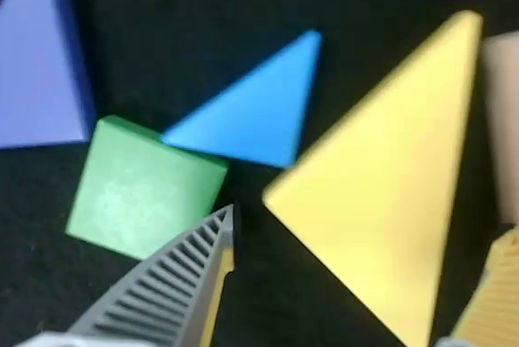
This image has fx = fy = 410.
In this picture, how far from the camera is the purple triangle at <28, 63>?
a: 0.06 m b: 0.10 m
b
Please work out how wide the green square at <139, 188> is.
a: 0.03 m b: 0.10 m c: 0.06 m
a
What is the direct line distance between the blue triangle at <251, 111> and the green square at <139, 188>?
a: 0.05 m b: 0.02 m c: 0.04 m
c
